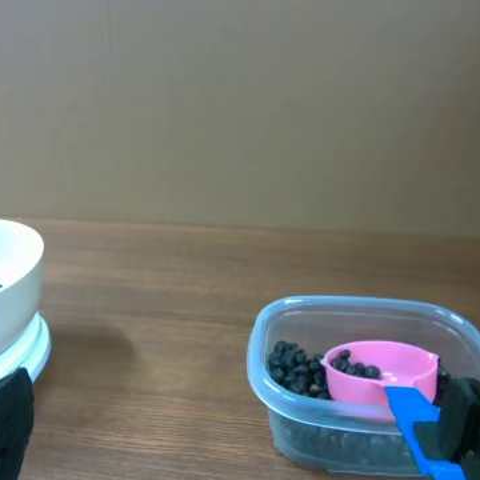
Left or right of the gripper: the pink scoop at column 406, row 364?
right
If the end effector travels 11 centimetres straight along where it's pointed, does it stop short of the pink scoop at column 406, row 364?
yes
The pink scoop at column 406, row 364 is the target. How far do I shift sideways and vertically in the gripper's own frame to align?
right by 11.7 centimetres and down by 14.1 centimetres
